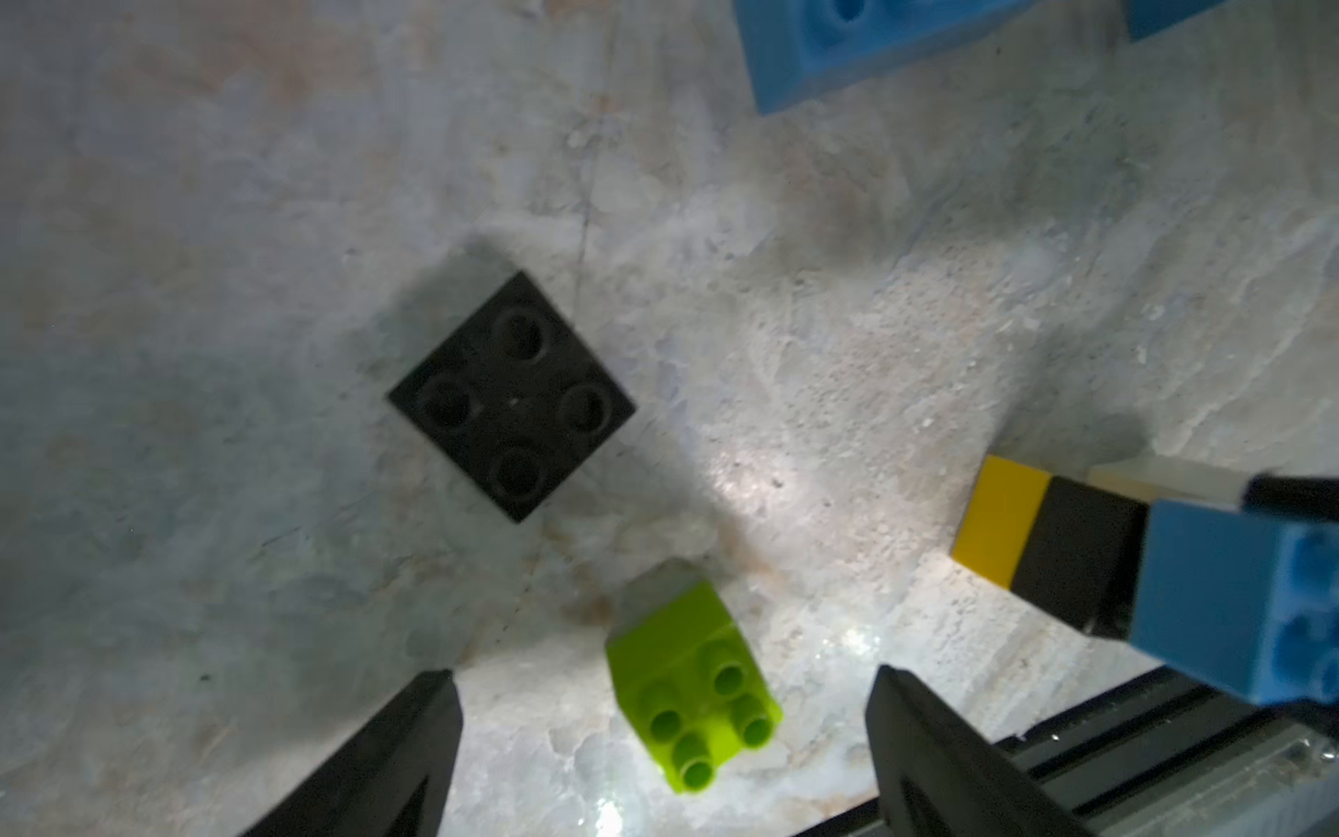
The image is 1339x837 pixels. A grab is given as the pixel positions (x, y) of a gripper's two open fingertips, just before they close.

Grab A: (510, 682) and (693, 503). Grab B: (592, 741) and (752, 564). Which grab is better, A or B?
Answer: B

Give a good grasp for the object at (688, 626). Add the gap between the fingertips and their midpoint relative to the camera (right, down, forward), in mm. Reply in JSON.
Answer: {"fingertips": [[595, 733], [775, 613]], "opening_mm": 54, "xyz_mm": [7, 59, 120]}

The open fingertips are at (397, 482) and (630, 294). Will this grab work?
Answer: Yes

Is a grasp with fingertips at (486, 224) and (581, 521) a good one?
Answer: Yes

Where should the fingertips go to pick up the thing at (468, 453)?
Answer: [[422, 487], [619, 298]]

